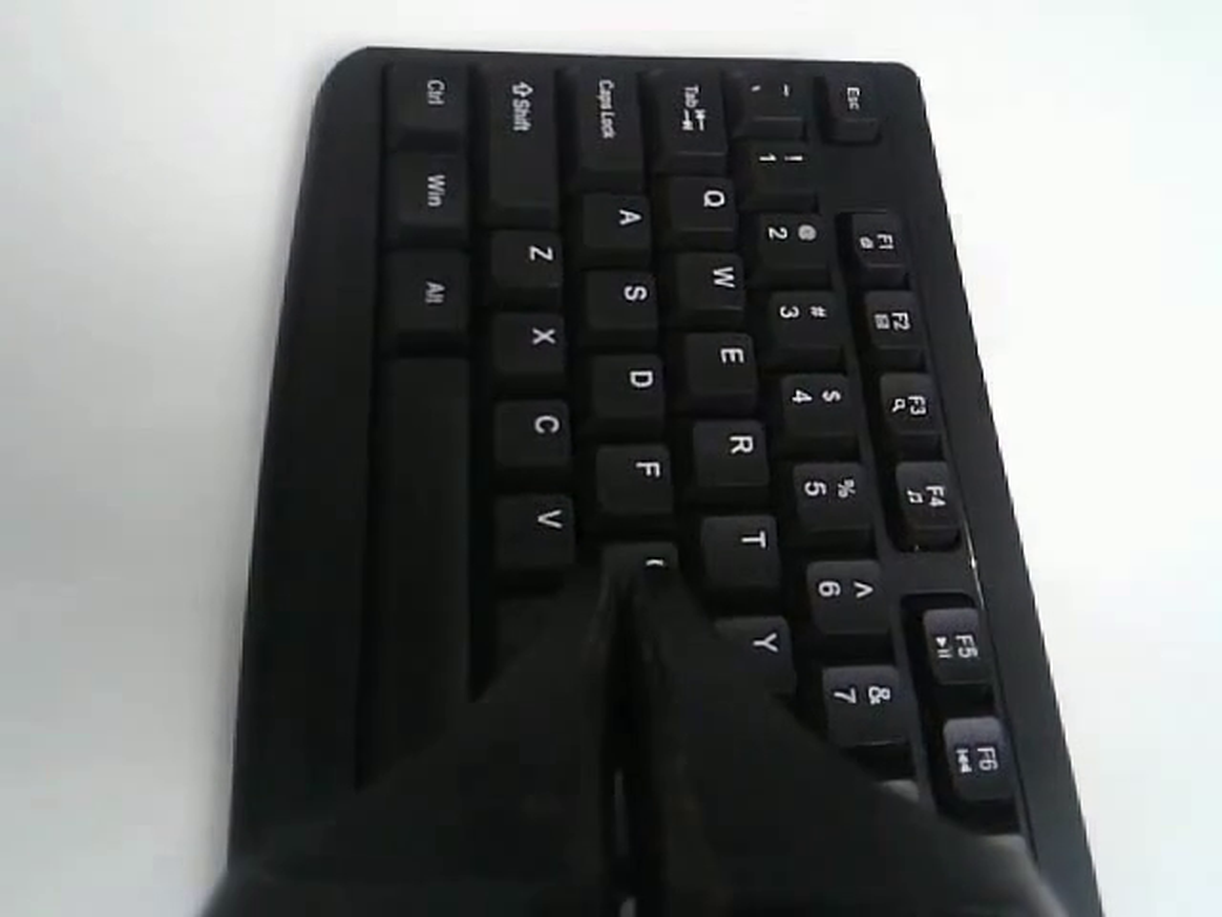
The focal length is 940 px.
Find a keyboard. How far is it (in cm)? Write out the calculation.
Location: (625, 314)
Edges: (265, 435), (1008, 491)
Size in the image = √((1008 - 265)² + (491 - 435)²) = 745 px
Physical size ≈ 14.6 cm
Depth = focal length · physical size / size in the image = 940 · 14.6 / 745 = 18.4 cm
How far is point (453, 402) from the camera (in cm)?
17.9
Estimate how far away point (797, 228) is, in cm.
20.2
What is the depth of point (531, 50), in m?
0.23
